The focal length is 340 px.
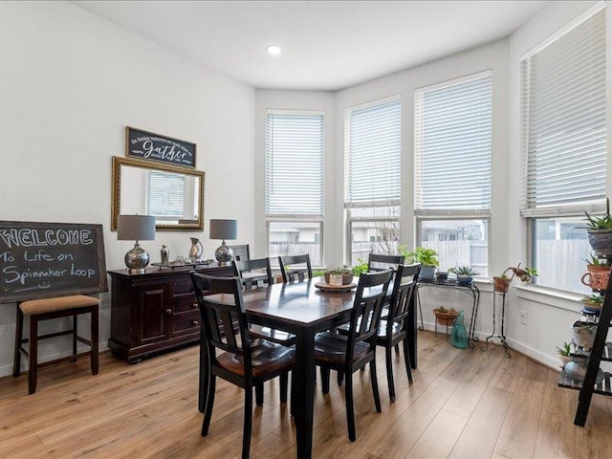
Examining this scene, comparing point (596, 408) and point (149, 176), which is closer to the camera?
point (596, 408)

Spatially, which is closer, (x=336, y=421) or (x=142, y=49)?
(x=336, y=421)

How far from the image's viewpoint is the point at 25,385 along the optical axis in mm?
2686

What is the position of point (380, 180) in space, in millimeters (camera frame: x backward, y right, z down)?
(-4707, 1018, -677)

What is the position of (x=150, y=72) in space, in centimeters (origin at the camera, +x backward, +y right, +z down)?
(-380, -173, -175)

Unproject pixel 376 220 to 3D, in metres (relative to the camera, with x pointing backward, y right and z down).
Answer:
(-4.74, 0.97, -0.13)

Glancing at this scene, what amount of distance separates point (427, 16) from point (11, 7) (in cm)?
368

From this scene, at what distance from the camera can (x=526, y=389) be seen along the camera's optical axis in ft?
8.75

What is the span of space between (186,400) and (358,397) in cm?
125

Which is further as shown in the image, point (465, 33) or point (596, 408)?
point (465, 33)

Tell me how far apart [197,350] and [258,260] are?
4.46ft

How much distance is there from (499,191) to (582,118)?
40.5 inches

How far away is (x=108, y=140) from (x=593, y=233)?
421 centimetres

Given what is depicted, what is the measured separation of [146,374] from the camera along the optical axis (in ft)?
9.60

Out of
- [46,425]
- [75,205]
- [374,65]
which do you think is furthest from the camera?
[374,65]

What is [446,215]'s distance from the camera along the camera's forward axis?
4.15 metres

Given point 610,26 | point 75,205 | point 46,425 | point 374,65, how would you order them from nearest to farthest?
point 46,425 < point 610,26 < point 75,205 < point 374,65

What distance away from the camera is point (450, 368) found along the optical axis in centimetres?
308

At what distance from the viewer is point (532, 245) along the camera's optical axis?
3.51m

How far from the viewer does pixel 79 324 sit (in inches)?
130

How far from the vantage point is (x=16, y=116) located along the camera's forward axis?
9.48 feet

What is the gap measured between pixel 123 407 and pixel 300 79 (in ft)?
13.9

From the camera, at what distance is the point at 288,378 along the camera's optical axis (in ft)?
8.47
